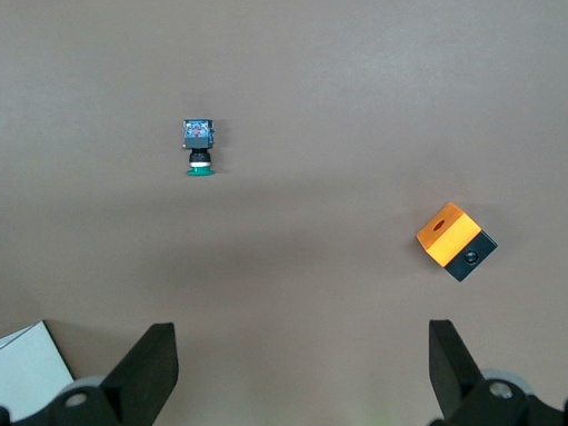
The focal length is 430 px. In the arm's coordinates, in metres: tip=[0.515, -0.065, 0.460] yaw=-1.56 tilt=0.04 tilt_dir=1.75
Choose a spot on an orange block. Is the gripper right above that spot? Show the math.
Orange block: at (455, 239)
Spot straight below the gripper: (332, 174)
Offset right in the picture ≈ 0.160 m
Offset up in the picture ≈ -0.079 m
Picture right, in the arm's axes = (cos(yaw), sin(yaw)) = (cos(-1.56), sin(-1.56)) = (0.011, -1.000)
Picture up, in the arm's axes = (-sin(yaw), cos(yaw)) = (1.000, 0.011)
Move = offset right · picture right + offset up · picture up = 0.160 · (0.011, -1.000) + (-0.079) · (1.000, 0.011) = (-0.077, -0.161) m
Target = tip + move = (0.515, -0.065) + (-0.077, -0.161) = (0.438, -0.226) m
Distance to move = √((-0.077)² + (-0.161)²) = 0.178 m
Lined up (within 0.02 m)? 0.178 ≥ 0.02, so no
